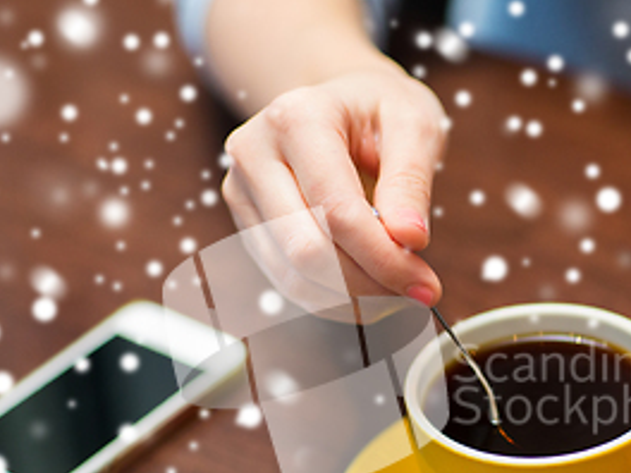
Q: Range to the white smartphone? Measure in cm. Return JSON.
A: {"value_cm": 56.7}
